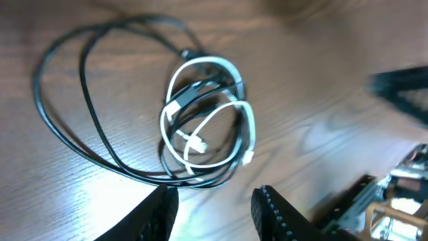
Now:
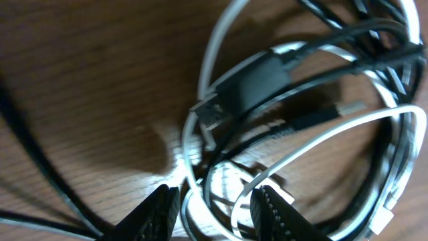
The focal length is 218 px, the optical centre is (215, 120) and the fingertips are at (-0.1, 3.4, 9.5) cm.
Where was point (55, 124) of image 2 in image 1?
[108, 117]
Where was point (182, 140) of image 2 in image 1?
[160, 120]
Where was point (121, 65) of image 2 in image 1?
[136, 91]
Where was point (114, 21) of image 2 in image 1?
[134, 75]
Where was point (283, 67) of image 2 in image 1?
[195, 90]
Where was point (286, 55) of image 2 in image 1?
[195, 86]
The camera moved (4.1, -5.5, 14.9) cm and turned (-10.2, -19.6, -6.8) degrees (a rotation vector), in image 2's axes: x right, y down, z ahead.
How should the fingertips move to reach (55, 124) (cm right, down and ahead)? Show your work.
In image 1: (108, 117)
Lens distortion: small
With the camera's turn undone = (108, 117) rotated by (10.2, 19.6, 6.8) degrees = (192, 72)
Shift in x = 192 - 55 = 137 px
Pixels from centre = 192 - 215 = -23 px
Depth = (focal length * move right - pixels from centre * move ahead) / shift = (218 * 4.1 - (-23) * 14.9) / 137 = (893.8 - (-342.7)) / 137 = 1236.5 / 137 = 9.0 cm
Right of the camera = (x - centre x) * depth / focal length = (55 - 215) * 9.0 / 218 = -6.6 cm
Down from the camera = (y - centre y) * depth / focal length = (124 - 120) * 9.0 / 218 = 0.2 cm
From the fingertips = (right, down, depth) - fingertips = (-6.6, 0.2, 9.0) - (-0.1, 3.4, 9.5) = (-6.5, -3.2, -0.5) cm
Would closing now pinch that exact spot? no
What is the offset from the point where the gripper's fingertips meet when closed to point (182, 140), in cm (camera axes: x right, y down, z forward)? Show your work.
In image 1: (160, 120)
Lens distortion: small
With the camera's turn undone = (160, 120) rotated by (10.2, 19.6, 6.8) degrees = (238, 79)
Shift in y = 79 - 140 = -61 px
Pixels from centre = 79 - 120 = -41 px
Depth = (focal length * move down - pixels from centre * move ahead) / shift = (218 * (-5.5) - (-41) * 14.9) / (-61) = (-1199 - (-610.9)) / (-61) = -588.1 / (-61) = 9.6 cm
Right of the camera = (x - centre x) * depth / focal length = (182 - 215) * 9.6 / 218 = -1.5 cm
Down from the camera = (y - centre y) * depth / focal length = (140 - 120) * 9.6 / 218 = 0.9 cm
From the fingertips = (right, down, depth) - fingertips = (-1.5, 0.9, 9.6) - (-0.1, 3.4, 9.5) = (-1.4, -2.5, 0.1) cm
Would closing now pinch that exact spot? no
